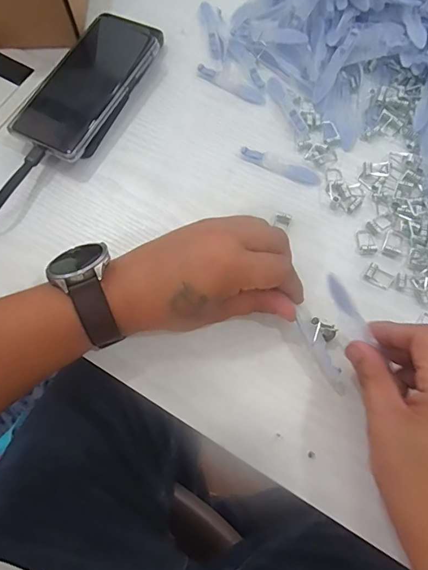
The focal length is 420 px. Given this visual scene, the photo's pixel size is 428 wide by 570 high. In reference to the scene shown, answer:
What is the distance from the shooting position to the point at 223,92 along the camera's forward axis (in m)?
0.42

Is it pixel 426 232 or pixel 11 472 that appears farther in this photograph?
pixel 11 472

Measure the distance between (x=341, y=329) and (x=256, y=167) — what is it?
0.539ft

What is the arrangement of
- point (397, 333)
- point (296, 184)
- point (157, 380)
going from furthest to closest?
point (296, 184) > point (157, 380) > point (397, 333)

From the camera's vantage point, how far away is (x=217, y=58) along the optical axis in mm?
430

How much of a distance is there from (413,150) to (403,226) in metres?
0.08

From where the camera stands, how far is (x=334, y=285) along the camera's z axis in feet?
1.04

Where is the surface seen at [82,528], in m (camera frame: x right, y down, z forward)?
(-0.127, 0.235, 0.418)

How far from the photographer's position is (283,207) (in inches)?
14.88

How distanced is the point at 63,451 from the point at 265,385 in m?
0.25

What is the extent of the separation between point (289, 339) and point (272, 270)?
71 mm

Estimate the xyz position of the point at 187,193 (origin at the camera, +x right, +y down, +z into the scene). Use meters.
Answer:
(-0.025, -0.084, 0.385)

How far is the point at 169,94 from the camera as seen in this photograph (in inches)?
16.33

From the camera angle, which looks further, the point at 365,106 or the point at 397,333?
the point at 365,106

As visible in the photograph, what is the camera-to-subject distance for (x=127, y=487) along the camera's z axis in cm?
46.0

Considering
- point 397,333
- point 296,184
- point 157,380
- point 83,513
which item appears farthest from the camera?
point 83,513

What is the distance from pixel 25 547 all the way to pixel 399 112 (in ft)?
1.77

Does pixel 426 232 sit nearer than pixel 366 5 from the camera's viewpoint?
Yes

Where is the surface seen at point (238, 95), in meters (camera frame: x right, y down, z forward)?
(0.024, -0.188, 0.415)

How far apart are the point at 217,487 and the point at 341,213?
700 mm

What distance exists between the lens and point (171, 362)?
0.34 meters

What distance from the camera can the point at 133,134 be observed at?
0.41 m

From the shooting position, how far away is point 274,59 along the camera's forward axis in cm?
42.2
